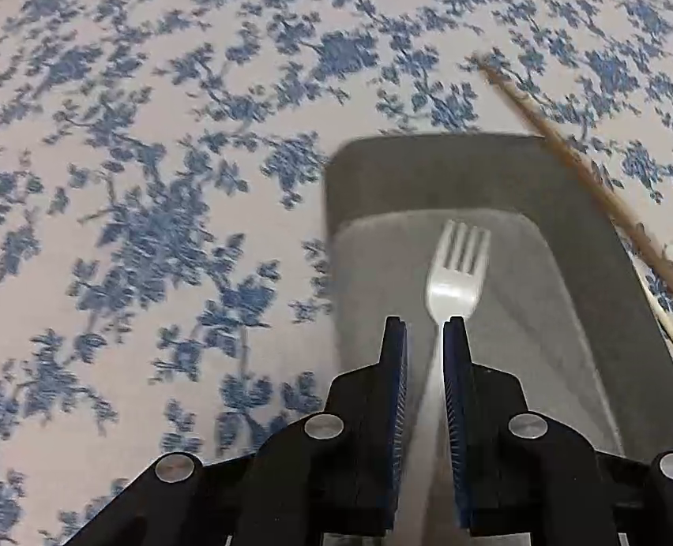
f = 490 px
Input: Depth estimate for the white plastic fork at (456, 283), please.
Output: Around 21.8cm
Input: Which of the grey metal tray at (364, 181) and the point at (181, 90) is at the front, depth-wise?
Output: The grey metal tray at (364, 181)
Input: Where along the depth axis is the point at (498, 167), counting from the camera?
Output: Around 22.4cm
